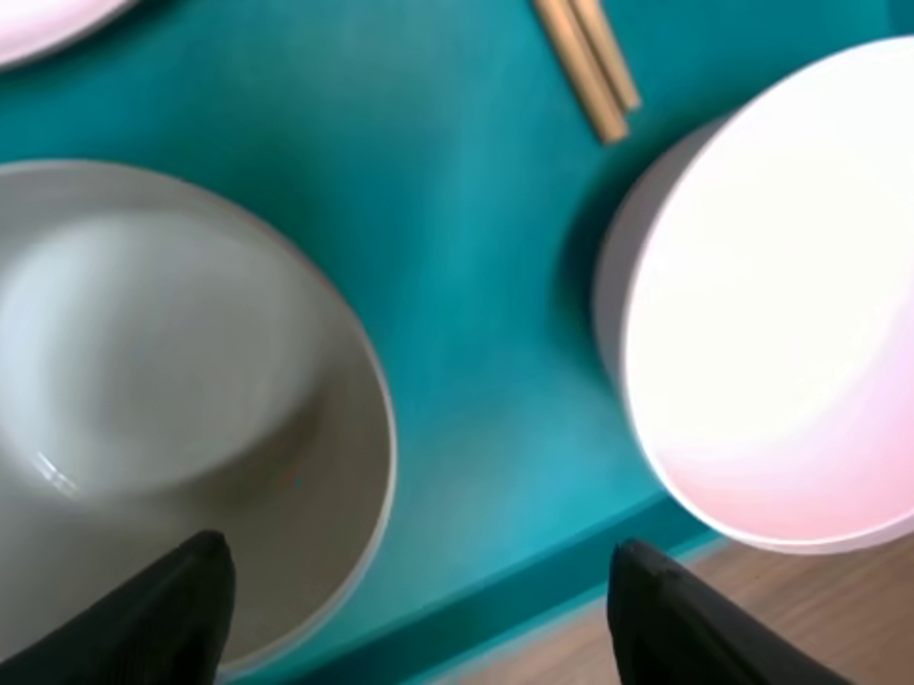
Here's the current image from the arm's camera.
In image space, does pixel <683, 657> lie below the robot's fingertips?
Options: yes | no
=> yes
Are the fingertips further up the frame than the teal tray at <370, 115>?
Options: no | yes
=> no
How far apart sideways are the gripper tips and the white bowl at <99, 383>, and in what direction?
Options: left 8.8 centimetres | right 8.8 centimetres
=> left 8.8 centimetres
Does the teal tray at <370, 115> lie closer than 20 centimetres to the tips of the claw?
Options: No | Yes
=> Yes
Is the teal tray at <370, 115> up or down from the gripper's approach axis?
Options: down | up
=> up
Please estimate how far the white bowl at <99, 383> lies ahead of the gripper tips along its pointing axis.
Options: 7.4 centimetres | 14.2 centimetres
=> 7.4 centimetres
